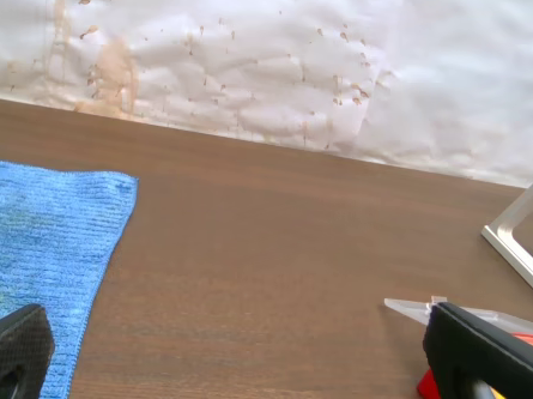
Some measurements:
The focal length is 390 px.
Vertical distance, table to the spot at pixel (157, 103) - 0.032 m.
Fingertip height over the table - 0.168 m.
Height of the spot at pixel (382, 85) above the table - 0.123 m.
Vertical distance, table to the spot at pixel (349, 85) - 0.113 m.
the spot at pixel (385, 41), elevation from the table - 0.186 m.
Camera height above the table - 0.247 m.
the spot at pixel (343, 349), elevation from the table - 0.000 m.
